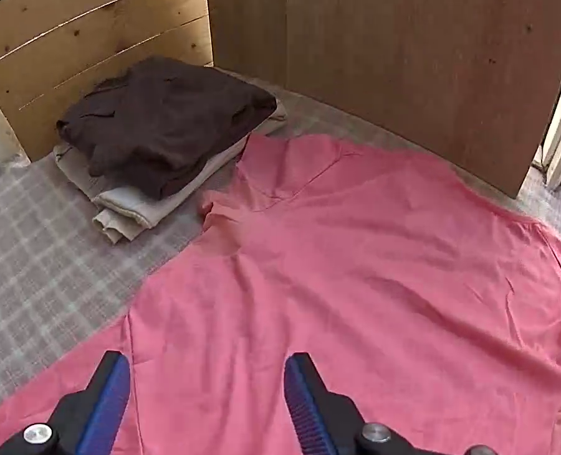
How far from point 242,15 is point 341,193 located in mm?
365

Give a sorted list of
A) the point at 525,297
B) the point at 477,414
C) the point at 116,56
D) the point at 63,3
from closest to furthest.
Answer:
the point at 477,414 → the point at 525,297 → the point at 63,3 → the point at 116,56

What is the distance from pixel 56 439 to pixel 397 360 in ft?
0.968

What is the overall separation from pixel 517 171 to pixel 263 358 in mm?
375

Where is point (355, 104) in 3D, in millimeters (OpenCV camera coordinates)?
(114, -178, 535)

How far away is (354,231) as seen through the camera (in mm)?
395

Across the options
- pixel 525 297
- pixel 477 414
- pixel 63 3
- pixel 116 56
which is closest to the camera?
pixel 477 414

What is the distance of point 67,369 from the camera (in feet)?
0.996

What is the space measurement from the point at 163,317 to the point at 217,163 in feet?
0.667

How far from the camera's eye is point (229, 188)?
1.480ft

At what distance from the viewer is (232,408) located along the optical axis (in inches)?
11.29

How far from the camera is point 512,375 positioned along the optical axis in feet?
0.944

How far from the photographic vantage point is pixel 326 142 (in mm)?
494

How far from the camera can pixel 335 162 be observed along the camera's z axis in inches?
18.45

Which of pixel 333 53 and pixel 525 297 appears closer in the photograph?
pixel 525 297

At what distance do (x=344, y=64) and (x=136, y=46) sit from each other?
14.01 inches

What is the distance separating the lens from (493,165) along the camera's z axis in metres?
0.432

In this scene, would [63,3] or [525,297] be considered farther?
[63,3]

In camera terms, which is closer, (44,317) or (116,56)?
(44,317)

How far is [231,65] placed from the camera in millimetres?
655

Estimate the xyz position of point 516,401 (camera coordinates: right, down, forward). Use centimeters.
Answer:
(22.1, 14.5, 27.2)

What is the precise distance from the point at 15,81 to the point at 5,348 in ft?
1.344

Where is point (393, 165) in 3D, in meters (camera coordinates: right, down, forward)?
(0.140, -0.076, 0.453)
